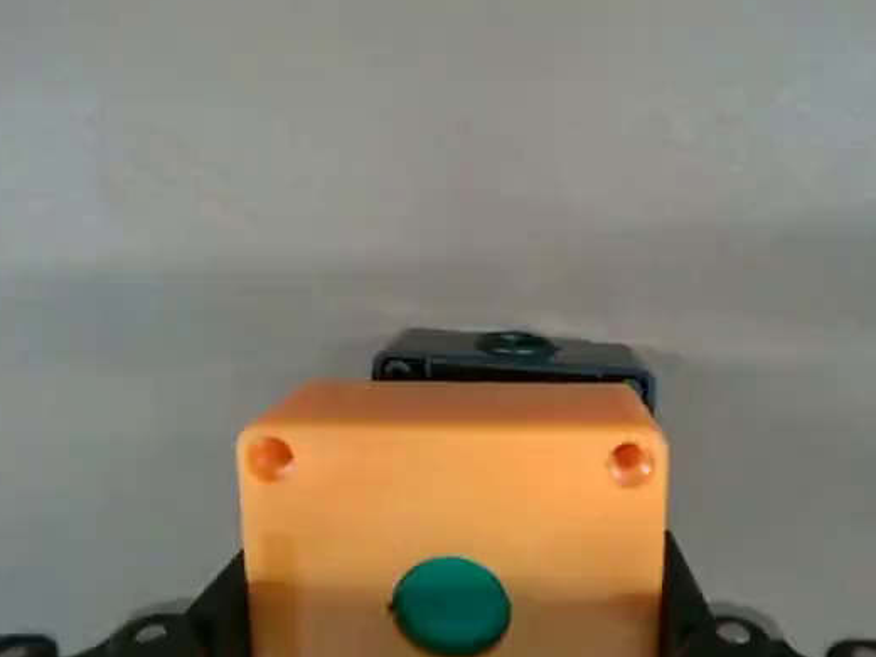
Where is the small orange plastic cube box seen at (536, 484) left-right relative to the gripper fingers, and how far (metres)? right by 0.015
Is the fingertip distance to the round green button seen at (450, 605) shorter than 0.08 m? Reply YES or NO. YES
